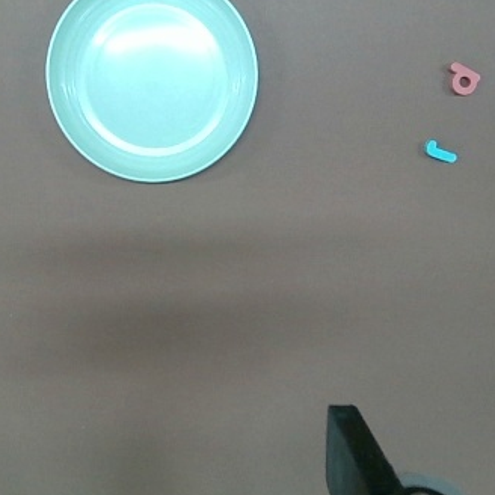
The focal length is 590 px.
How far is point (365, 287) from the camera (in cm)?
60.4
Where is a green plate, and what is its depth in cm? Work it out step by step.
Position in the image: (153, 71)
Edge pixels: (47, 74), (257, 74)
Span in the image = 257 - 47 = 210 px
Real span ≈ 19.5 cm
Distance = focal length · real span / span in the image = 590 · 19.5 / 210 = 54.8 cm
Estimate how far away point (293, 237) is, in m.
0.595
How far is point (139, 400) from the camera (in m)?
0.621
